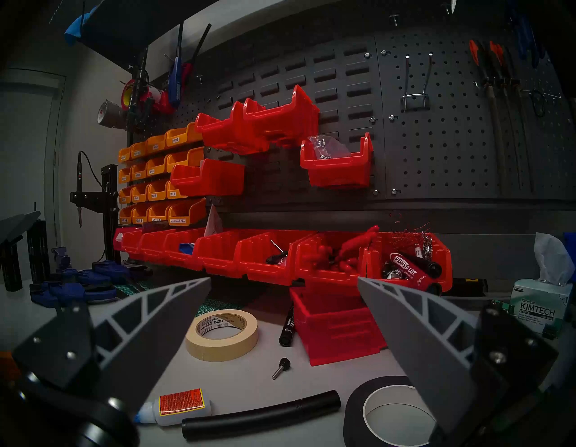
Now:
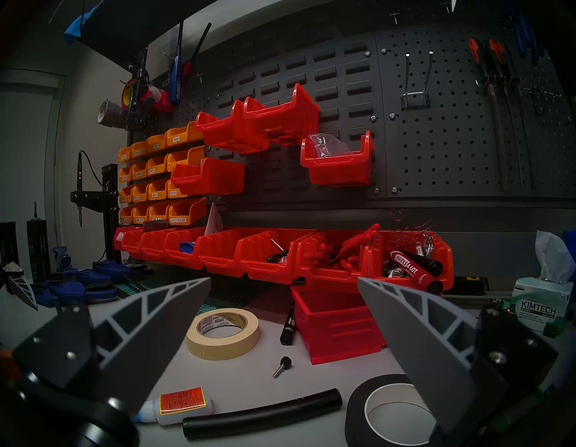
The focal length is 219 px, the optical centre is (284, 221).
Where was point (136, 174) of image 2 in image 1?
[135, 174]
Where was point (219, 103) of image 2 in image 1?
[218, 104]
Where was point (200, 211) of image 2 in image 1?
[200, 212]
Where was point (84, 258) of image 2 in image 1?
[84, 259]
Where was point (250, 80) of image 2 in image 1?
[250, 82]
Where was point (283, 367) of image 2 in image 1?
[281, 368]
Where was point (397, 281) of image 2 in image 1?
[396, 282]
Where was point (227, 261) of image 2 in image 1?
[226, 262]
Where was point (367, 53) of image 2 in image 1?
[367, 55]
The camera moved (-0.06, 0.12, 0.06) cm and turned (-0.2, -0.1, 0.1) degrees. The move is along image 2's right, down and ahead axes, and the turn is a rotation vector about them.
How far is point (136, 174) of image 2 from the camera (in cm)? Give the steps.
In image 1: (135, 174)
Lens distortion: too large to triangulate
Estimated depth ≈ 68.7 cm
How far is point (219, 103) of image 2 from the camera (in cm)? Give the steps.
In image 1: (218, 104)
Lens distortion: small
With the camera's turn undone = (218, 104) rotated by (0.2, 0.1, -0.1) degrees = (218, 103)
Parallax in x = 218 - 219 = -1 px, too small to triangulate
Estimated depth ≈ 61.0 cm
